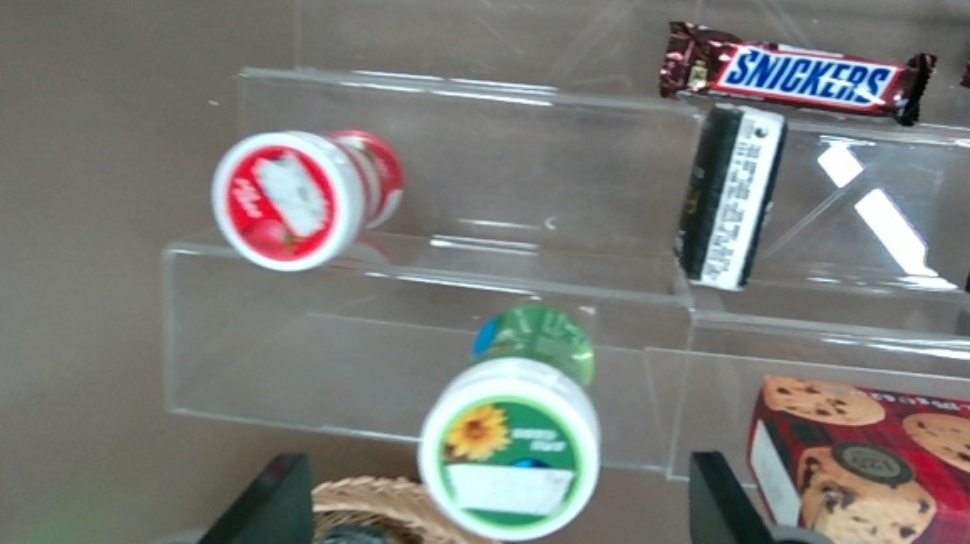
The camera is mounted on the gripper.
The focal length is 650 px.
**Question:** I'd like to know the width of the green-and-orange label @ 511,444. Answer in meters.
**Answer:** Approx. 0.043 m

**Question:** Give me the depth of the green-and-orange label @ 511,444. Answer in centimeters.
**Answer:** Approx. 19.6 cm

